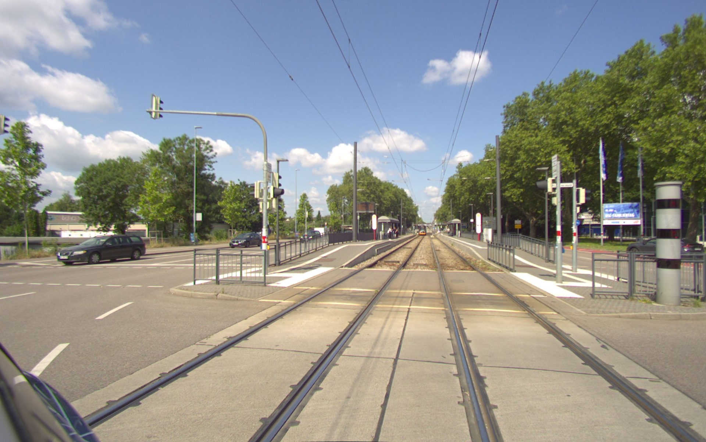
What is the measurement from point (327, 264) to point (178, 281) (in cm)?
634

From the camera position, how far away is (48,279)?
41.8 ft

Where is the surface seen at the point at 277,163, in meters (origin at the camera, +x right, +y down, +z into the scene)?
(-3.09, -2.41, 16.14)

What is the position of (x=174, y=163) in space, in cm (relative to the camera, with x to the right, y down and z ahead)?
(-2961, -939, 6297)

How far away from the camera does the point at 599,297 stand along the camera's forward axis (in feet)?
27.0

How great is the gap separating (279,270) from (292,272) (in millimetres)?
1175

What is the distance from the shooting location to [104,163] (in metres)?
59.1

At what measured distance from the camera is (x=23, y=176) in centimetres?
2301

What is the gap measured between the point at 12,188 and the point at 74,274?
14605 millimetres

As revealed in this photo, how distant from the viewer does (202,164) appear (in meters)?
57.7

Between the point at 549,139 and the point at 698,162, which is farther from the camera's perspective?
the point at 549,139

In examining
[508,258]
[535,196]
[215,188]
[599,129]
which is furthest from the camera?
[215,188]

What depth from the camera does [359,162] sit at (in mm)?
31475

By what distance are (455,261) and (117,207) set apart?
189 ft

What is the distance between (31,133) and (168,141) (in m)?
34.1

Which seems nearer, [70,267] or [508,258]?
[508,258]

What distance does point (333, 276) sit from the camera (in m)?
12.1

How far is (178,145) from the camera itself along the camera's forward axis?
55933 mm

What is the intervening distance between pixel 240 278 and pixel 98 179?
181 ft

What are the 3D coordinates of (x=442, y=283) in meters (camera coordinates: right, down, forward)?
(2.80, 1.81, 10.80)

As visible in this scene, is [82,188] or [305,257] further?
[82,188]

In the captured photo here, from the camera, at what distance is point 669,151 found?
29358 mm

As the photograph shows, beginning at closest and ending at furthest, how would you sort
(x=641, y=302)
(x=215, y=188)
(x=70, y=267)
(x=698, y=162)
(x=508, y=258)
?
1. (x=641, y=302)
2. (x=508, y=258)
3. (x=70, y=267)
4. (x=698, y=162)
5. (x=215, y=188)
